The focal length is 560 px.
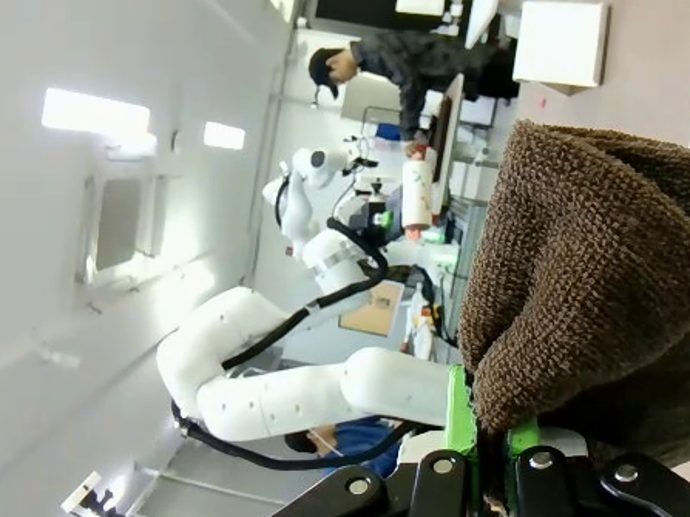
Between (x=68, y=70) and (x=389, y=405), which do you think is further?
(x=68, y=70)

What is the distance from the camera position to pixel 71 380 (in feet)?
8.980

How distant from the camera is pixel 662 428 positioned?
0.115 m

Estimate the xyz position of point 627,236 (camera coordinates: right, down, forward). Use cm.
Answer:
(4.7, -0.3, 8.7)

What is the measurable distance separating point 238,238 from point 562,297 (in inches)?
211.89

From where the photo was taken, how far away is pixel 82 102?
2.452 m

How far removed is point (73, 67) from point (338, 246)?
1.937m

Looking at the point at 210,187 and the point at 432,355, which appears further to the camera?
the point at 210,187

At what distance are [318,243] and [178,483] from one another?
3.468 metres

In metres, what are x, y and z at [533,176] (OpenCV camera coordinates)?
(0.034, -0.015, 0.097)

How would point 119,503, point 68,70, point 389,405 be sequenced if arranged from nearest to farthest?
point 389,405
point 68,70
point 119,503

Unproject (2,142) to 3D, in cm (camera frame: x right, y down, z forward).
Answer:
(-135.6, -43.8, 190.7)

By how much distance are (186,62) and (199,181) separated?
3.192 feet

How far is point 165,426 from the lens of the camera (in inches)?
164.45

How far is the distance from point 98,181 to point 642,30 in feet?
9.095

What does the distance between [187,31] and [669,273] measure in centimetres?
384.3

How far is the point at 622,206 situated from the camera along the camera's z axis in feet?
0.284

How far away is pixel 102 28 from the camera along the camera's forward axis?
2451 millimetres

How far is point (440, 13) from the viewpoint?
467.1 centimetres

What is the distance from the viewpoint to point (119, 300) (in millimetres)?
3218

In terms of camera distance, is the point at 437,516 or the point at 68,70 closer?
the point at 437,516

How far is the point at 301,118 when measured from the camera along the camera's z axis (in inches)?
232.17

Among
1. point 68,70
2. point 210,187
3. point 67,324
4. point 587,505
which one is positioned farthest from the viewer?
point 210,187
